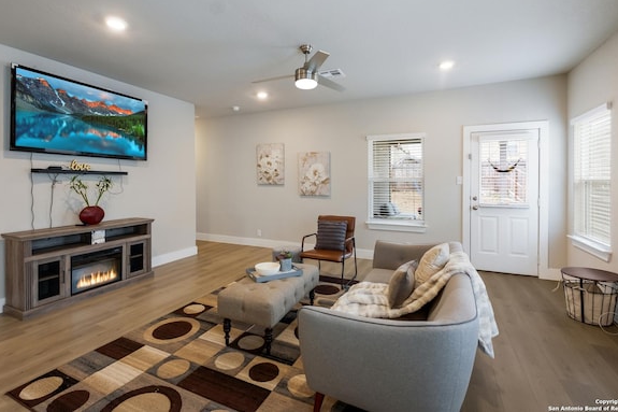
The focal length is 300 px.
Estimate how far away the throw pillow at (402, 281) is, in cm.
202.0
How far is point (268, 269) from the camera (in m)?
2.850
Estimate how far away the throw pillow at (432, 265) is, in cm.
225.2
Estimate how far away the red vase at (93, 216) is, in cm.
368.4
